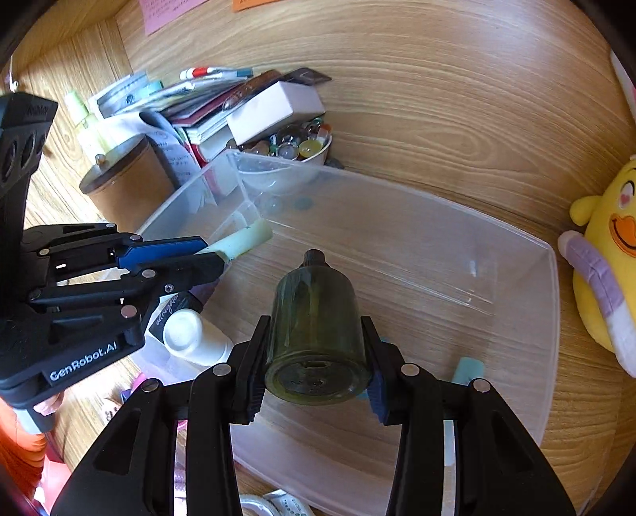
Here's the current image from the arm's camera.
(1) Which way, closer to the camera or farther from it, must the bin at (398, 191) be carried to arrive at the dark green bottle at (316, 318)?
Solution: Closer.
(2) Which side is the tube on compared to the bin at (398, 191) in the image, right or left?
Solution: Left.
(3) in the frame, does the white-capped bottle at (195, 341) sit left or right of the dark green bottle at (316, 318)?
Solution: Left.
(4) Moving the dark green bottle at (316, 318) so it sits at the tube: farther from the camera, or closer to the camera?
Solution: Farther.
